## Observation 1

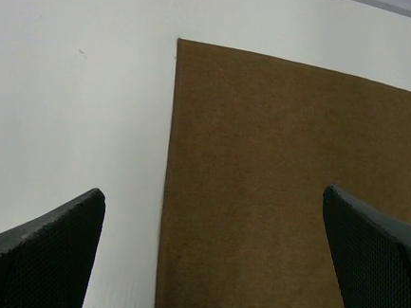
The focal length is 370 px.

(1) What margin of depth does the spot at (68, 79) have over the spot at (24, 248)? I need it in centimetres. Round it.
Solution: The gap is 40 cm.
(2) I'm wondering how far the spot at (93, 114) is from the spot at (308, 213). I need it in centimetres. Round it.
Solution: roughly 32 cm
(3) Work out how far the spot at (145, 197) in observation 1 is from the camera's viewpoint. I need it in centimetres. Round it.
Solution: 47 cm from the camera.
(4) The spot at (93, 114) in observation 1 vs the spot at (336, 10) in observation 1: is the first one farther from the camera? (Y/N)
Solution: N
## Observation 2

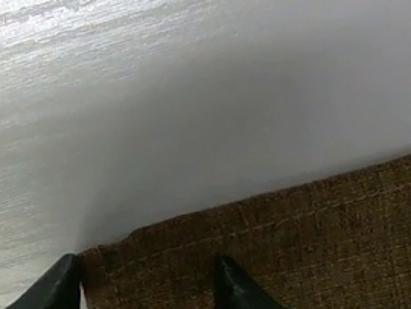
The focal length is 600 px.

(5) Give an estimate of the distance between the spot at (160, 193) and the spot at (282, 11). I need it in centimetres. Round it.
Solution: Best guess: 5 cm.
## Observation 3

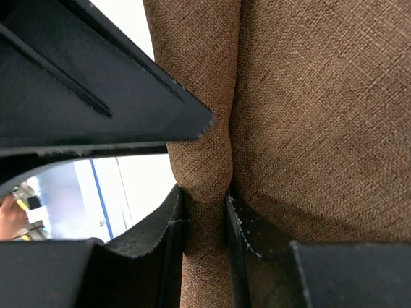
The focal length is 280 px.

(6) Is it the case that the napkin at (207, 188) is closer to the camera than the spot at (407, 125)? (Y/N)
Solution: N
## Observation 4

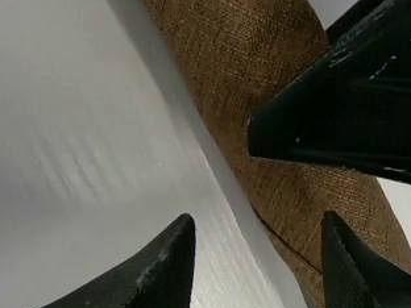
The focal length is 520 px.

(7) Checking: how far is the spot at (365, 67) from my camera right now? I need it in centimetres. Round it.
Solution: Maybe 13 cm.
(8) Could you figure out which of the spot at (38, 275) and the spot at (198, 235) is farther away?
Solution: It would be the spot at (198, 235).
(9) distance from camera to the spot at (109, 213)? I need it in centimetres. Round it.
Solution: 16 cm or so.
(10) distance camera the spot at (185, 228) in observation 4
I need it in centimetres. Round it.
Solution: Looks like 14 cm.
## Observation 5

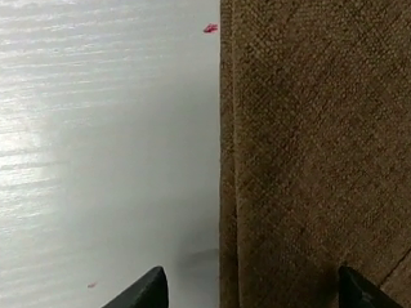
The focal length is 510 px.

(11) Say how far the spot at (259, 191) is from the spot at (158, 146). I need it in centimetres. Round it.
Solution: About 3 cm apart.
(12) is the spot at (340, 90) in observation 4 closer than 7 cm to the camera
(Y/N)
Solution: N
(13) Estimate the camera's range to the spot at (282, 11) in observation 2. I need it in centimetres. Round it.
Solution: That's 14 cm.
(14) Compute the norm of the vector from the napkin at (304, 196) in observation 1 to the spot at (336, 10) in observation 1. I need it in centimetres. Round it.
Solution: I get 36 cm.
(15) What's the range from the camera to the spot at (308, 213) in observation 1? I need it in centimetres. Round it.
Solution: The depth is 53 cm.
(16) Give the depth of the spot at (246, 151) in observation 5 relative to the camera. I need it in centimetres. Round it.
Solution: 14 cm or so.
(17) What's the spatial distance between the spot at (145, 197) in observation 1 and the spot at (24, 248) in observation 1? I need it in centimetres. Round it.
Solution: About 39 cm, straight-line.
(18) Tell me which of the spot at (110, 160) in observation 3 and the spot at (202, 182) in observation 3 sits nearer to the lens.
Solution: The closer one is the spot at (202, 182) in observation 3.
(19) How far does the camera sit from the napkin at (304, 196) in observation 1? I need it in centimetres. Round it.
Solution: Around 53 cm.
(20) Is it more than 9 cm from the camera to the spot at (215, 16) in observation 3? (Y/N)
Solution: Y
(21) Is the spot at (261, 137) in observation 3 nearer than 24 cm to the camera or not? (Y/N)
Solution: Y
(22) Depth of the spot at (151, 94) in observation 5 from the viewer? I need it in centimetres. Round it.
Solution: Somewhere near 14 cm.
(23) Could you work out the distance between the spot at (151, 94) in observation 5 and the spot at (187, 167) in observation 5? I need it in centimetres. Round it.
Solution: They're about 2 cm apart.
